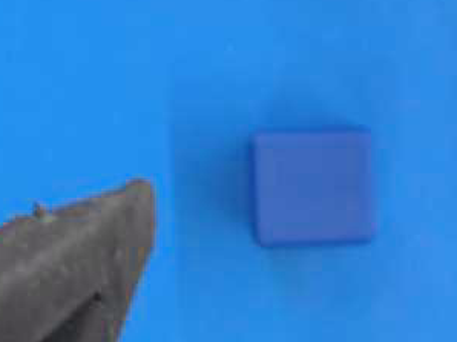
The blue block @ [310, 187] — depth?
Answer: approx. 12 inches
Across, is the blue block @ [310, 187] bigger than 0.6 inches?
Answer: yep
